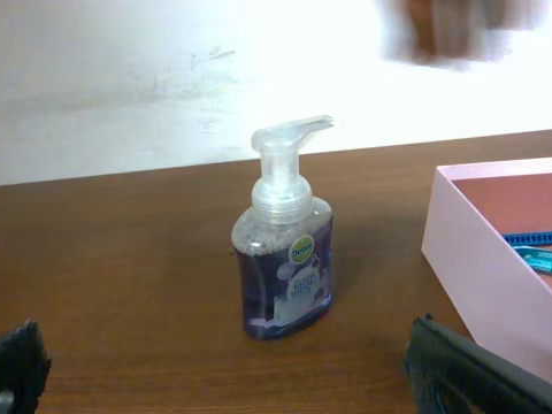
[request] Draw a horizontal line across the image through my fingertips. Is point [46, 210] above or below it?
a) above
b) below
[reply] a) above
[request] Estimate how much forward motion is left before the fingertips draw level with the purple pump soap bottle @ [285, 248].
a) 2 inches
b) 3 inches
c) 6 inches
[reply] c) 6 inches
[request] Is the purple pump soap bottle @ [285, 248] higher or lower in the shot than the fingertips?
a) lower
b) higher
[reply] b) higher
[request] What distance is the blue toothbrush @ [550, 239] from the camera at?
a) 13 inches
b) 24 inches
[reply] a) 13 inches
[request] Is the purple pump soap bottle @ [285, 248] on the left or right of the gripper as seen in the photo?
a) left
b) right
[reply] b) right
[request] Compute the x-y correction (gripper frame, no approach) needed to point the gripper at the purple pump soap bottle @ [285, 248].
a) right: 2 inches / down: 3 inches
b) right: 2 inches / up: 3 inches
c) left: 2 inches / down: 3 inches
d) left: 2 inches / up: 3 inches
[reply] a) right: 2 inches / down: 3 inches
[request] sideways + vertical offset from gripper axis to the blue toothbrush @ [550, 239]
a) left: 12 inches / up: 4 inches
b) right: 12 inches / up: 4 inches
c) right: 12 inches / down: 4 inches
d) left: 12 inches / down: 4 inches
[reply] c) right: 12 inches / down: 4 inches
